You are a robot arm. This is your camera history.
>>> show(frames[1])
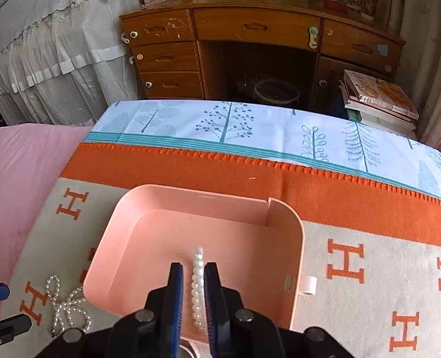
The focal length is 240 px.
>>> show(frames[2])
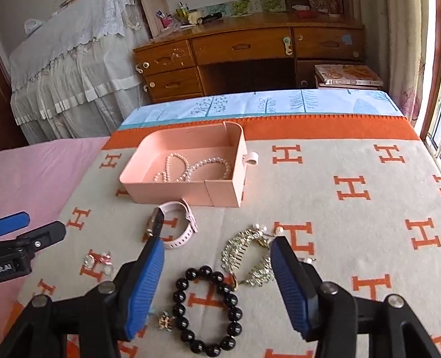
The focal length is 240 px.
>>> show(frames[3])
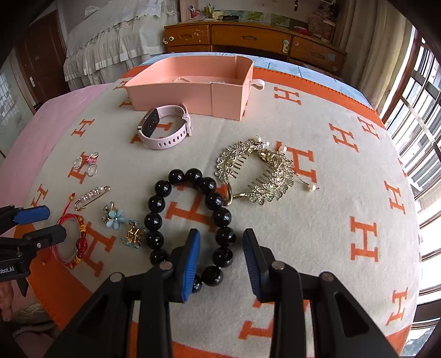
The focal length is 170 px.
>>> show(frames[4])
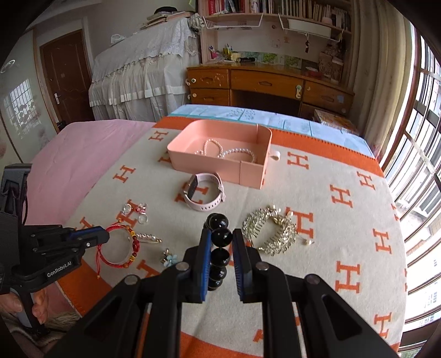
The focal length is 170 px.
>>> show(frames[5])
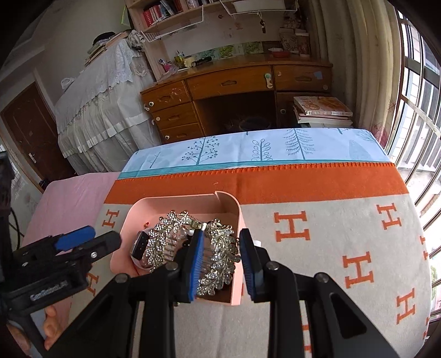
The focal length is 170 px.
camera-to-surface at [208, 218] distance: 0.246 m
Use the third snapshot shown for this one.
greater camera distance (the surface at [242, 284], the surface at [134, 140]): the surface at [134, 140]
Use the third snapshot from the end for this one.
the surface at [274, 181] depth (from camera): 0.139 m
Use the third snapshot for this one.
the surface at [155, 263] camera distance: 0.109 m
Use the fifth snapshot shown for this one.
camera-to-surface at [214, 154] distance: 0.345 m
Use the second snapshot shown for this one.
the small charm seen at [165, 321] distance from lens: 0.210 m
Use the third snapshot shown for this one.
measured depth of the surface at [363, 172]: 0.159 m
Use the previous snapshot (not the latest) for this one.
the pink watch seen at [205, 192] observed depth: 0.272 m
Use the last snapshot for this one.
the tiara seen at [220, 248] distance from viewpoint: 0.122 m
